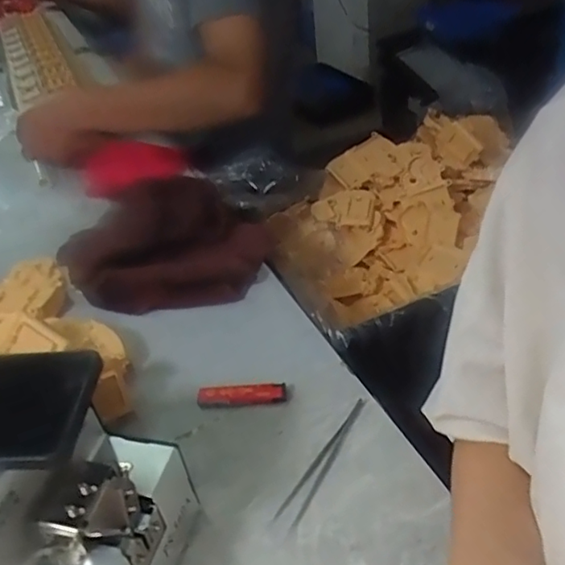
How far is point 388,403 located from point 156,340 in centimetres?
24.2

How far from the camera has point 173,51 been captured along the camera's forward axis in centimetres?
98.3

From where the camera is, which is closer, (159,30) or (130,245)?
(130,245)

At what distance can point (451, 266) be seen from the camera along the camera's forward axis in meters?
0.745

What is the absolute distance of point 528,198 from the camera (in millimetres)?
276

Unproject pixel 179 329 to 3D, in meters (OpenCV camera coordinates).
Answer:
(-0.109, 0.049, 0.606)

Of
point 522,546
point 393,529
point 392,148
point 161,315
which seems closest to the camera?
point 522,546

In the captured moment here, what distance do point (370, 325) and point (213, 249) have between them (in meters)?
0.206

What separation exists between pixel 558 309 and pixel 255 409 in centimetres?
30.4

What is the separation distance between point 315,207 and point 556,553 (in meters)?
0.681

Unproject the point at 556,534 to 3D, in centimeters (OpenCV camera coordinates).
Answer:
(12.6, 11.6, 26.5)

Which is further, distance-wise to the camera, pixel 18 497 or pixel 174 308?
pixel 174 308

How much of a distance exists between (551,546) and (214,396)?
311mm

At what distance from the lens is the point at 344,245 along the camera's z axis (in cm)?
86.5

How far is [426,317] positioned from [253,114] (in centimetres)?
59.5

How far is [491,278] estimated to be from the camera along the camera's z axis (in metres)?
0.313

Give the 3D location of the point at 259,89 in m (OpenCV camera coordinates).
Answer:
(-0.041, -0.344, 1.029)

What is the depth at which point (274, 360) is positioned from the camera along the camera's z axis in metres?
0.554

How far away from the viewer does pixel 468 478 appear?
34.4 centimetres

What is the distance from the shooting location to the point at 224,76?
3.121 ft

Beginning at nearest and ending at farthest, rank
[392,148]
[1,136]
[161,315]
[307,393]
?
[307,393], [161,315], [392,148], [1,136]

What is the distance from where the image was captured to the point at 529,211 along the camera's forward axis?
0.903ft

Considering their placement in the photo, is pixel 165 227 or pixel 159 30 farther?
pixel 159 30
